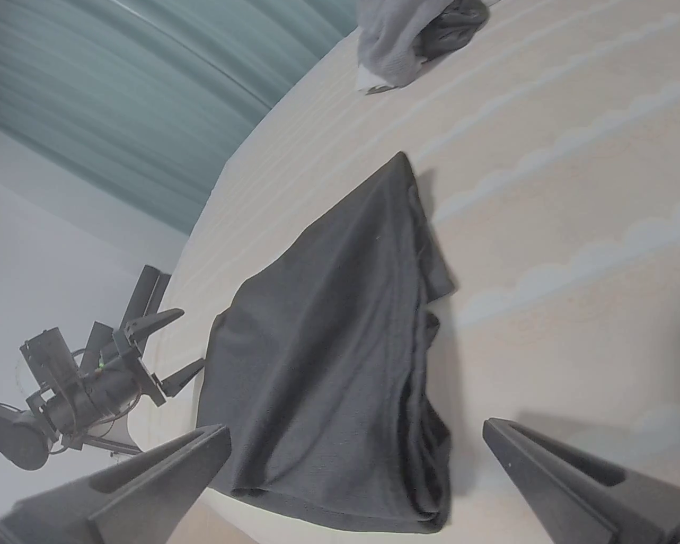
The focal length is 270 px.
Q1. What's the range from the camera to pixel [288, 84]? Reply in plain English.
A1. Approximately 1378 mm.

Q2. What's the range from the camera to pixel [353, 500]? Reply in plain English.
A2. Approximately 107 mm.

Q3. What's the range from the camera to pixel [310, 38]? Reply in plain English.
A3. Approximately 1171 mm.

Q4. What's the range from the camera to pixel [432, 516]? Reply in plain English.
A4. Approximately 88 mm.

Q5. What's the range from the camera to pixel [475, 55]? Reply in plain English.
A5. Approximately 231 mm.

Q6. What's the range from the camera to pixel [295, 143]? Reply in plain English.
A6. Approximately 528 mm.

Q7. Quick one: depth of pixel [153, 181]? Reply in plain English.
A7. The depth is 1925 mm.

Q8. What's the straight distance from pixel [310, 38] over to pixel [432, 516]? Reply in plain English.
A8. Roughly 1706 mm in a straight line.

